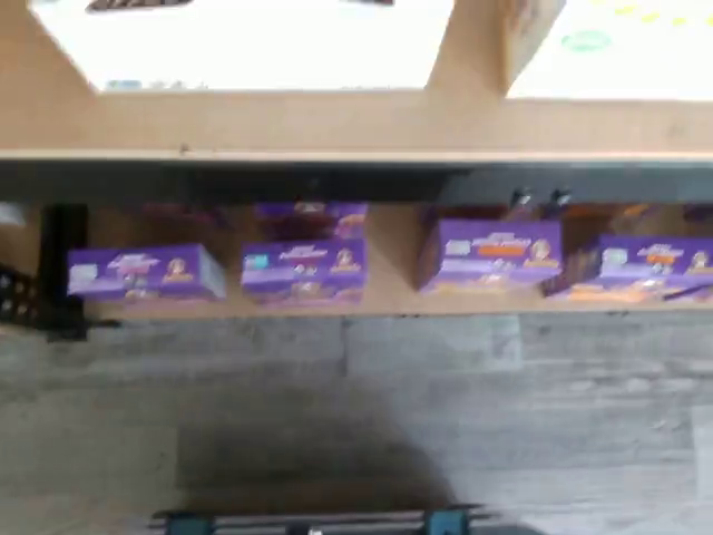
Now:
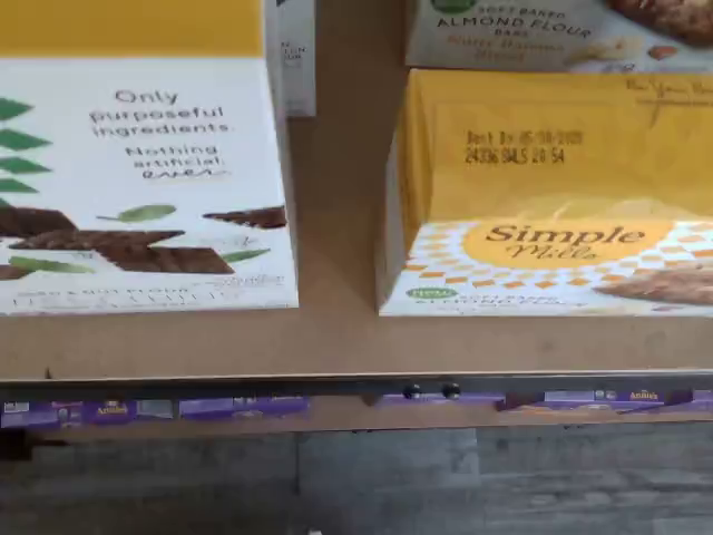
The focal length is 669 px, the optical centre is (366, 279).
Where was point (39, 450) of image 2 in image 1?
[94, 332]
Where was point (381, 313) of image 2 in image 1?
[509, 93]
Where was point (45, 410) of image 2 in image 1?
[112, 277]
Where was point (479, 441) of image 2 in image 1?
[522, 328]
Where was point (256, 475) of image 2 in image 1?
[305, 357]
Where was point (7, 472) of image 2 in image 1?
[64, 351]
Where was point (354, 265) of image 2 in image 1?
[478, 50]
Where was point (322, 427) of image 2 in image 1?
[370, 311]
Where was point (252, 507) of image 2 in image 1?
[302, 387]
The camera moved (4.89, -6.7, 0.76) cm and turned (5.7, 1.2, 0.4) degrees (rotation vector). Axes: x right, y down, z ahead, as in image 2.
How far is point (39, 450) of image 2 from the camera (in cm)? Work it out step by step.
Match in image 1: (94, 332)
Lens distortion: small
Corrected for the turn = (94, 332) rotated by (-5.7, -1.2, -0.4) degrees = (74, 403)
Shift in y = 403 - 450 = -47 px
Pixels from centre = 403 - 279 = 124 px
Depth = (focal length * move down - pixels from centre * move ahead) / shift = (669 * (-6.7) - 124 * 0.76) / (-47) = (-4482.3 - 94.24) / (-47) = -4576.54 / (-47) = 97.4 cm
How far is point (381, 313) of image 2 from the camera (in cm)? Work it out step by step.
Match in image 1: (509, 93)
Lens distortion: small
Corrected for the turn = (509, 93) rotated by (-5.7, -1.2, -0.4) degrees = (490, 163)
Shift in y = 163 - 313 = -150 px
Pixels from centre = 163 - 279 = -116 px
Depth = (focal length * move down - pixels from centre * move ahead) / shift = (669 * (-6.7) - (-116) * 0.76) / (-150) = (-4482.3 - (-88.16)) / (-150) = -4394.14 / (-150) = 29.3 cm
